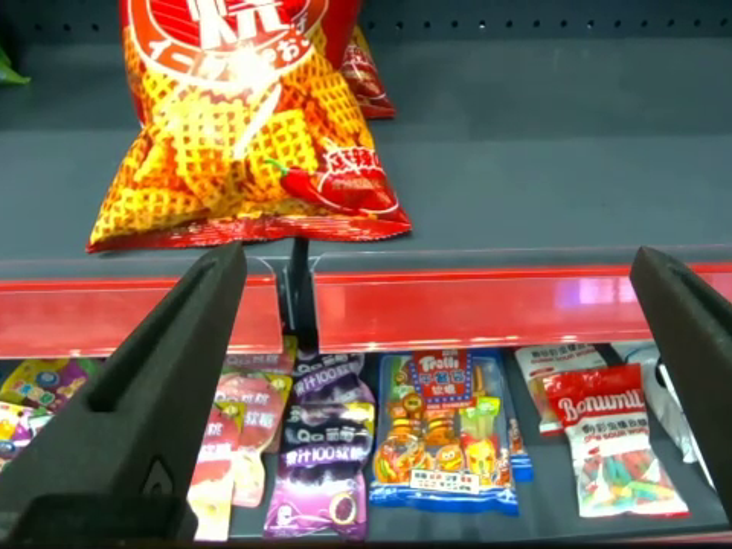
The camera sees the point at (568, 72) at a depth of 13.7 inches.
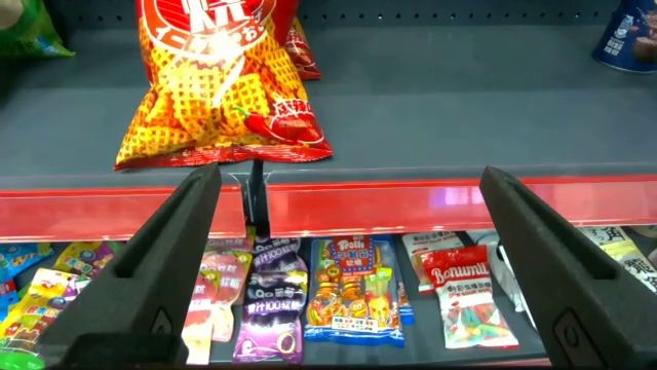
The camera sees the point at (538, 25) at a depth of 15.9 inches.
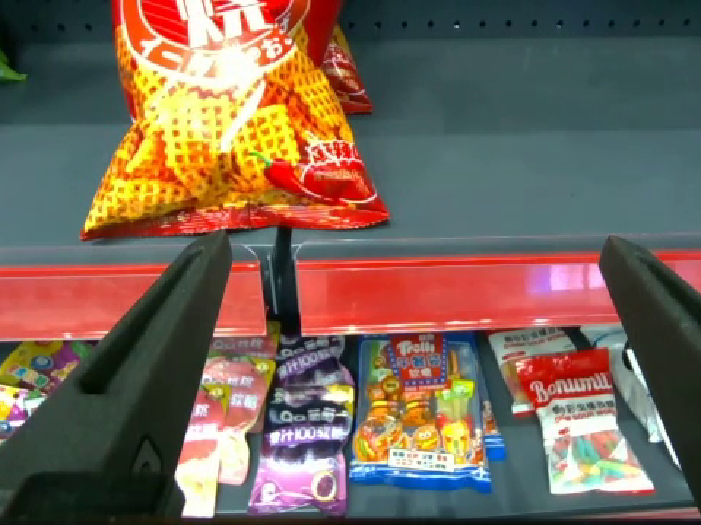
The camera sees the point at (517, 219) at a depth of 8.9 inches.
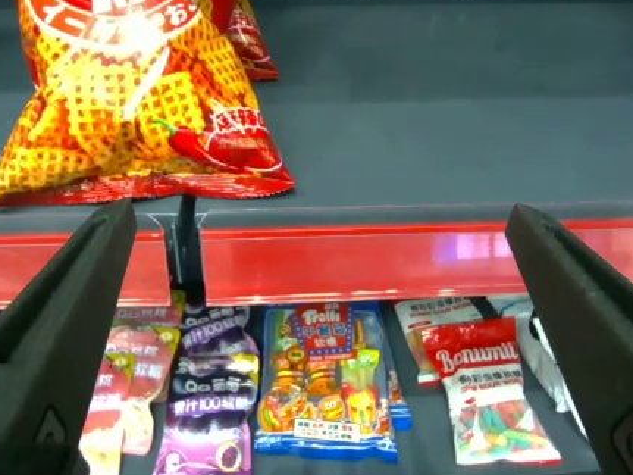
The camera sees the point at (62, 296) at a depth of 3.5 inches.
